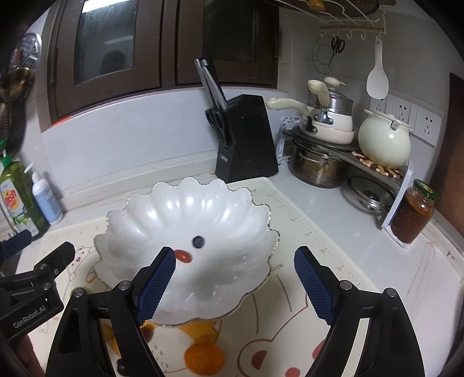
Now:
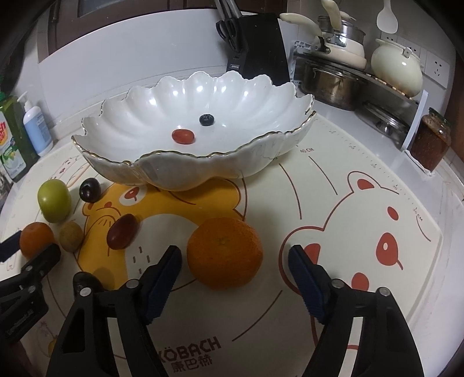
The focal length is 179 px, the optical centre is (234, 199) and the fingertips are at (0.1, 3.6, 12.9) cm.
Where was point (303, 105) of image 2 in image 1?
[271, 244]
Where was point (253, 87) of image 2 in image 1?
[234, 207]
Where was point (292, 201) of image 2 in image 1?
[252, 320]
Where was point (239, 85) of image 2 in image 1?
[222, 202]
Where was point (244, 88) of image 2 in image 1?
[226, 206]
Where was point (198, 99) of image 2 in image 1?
[189, 212]
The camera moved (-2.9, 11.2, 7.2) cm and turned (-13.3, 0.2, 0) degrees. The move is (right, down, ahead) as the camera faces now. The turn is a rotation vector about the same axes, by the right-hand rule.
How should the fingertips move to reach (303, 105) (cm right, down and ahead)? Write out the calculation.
Same point in image 1: (271, 244)
Lens distortion: too large to triangulate
Depth by eye: about 17.3 cm
Right of the camera: about 7.9 cm
Down from the camera: about -10.7 cm
From the fingertips = (right, down, depth) - fingertips = (7.9, -10.7, 17.3) - (0.1, 3.6, 12.9) = (7.8, -14.3, 4.4) cm
Between the fingers? no
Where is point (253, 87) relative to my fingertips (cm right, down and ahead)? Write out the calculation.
Same point in image 1: (234, 207)
Lens distortion: too large to triangulate
Depth by eye: about 25.5 cm
Right of the camera: about 3.1 cm
Down from the camera: about -18.7 cm
From the fingertips = (right, down, depth) - fingertips = (3.1, -18.7, 25.5) - (0.1, 3.6, 12.9) = (3.0, -22.3, 12.6) cm
Between the fingers? no
